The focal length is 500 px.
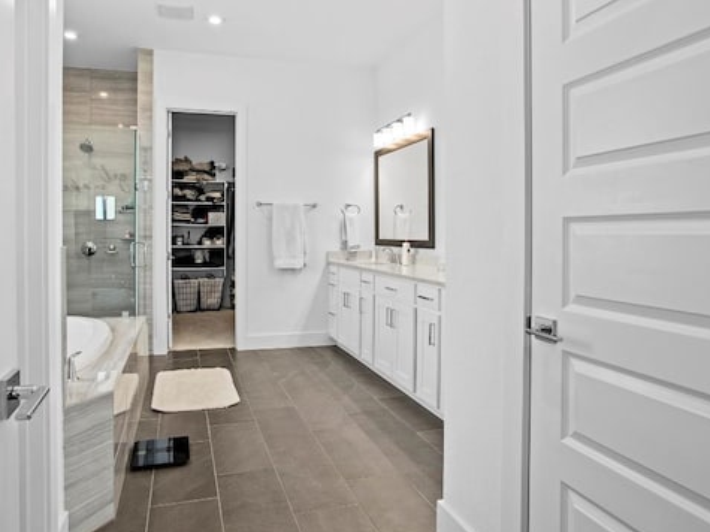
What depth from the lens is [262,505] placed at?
6.63ft

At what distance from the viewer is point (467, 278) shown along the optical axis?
172cm

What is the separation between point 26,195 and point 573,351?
1.26 metres

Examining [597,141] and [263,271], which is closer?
[597,141]

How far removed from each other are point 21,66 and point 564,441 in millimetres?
1458

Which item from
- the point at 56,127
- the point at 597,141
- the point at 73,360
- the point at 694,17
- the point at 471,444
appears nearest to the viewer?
the point at 694,17

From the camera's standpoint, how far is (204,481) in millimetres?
2182

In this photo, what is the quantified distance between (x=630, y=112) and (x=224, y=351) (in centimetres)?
401

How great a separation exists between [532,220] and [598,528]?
2.42ft

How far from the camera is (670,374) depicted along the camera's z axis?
3.43 feet

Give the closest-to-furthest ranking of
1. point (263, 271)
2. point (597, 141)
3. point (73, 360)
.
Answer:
point (597, 141)
point (73, 360)
point (263, 271)

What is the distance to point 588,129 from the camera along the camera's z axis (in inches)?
47.5

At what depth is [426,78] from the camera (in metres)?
4.05

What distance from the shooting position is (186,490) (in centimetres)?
210

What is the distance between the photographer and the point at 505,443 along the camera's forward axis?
150 centimetres

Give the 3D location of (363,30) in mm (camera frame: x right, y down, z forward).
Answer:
(65, -1922, 4063)

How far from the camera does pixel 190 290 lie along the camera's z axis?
6.38 meters

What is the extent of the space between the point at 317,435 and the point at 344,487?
0.57 meters

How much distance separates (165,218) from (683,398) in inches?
162

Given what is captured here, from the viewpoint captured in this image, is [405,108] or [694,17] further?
[405,108]

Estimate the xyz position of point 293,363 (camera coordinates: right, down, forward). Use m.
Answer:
(-0.52, 0.81, 4.20)

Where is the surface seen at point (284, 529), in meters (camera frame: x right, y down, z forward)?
(-0.26, 0.97, 1.87)

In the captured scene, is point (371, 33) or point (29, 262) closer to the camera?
point (29, 262)
